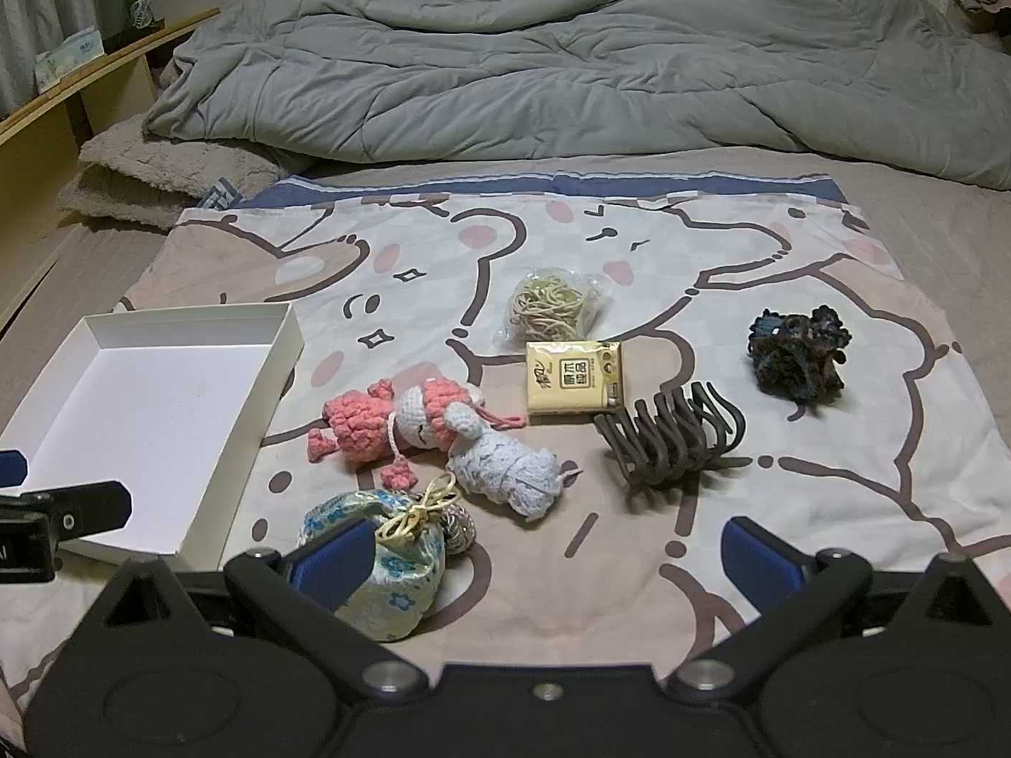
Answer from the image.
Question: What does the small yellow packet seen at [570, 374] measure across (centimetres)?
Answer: Around 7.0 cm, I'd say.

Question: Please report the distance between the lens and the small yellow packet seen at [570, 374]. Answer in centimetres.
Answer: Close to 39.7 cm.

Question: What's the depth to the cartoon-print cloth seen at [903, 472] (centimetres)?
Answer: The camera is 34.5 cm from the cartoon-print cloth seen at [903, 472].

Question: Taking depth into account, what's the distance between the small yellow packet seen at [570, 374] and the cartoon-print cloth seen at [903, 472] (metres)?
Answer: About 0.269 m, straight-line.

